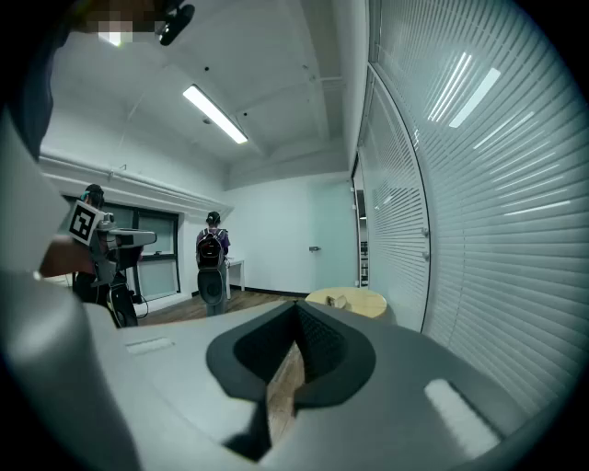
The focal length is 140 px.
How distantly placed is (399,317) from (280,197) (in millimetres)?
2712

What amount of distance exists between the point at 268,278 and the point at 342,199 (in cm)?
221.6

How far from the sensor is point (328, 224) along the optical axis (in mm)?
2533

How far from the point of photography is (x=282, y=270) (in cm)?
278.6

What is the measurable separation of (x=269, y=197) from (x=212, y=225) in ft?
4.880

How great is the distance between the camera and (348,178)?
243.2cm

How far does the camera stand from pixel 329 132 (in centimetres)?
241.9

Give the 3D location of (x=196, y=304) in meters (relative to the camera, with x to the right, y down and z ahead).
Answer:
(-1.883, 1.354, 2.123)

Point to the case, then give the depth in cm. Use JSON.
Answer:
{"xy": [339, 298], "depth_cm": 94.5}

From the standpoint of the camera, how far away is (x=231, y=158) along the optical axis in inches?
124.98

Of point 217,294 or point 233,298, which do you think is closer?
point 217,294

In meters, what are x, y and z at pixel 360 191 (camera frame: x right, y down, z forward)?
(1.317, -0.858, 2.634)

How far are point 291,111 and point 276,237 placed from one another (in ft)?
7.965

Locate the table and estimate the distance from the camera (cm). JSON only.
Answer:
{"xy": [364, 300], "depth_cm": 93.2}

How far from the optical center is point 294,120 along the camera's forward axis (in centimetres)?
219.7

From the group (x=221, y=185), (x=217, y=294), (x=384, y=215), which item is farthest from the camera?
(x=221, y=185)

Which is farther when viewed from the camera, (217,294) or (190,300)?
(190,300)

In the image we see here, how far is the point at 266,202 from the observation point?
9.641ft

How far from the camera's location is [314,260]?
259.7cm
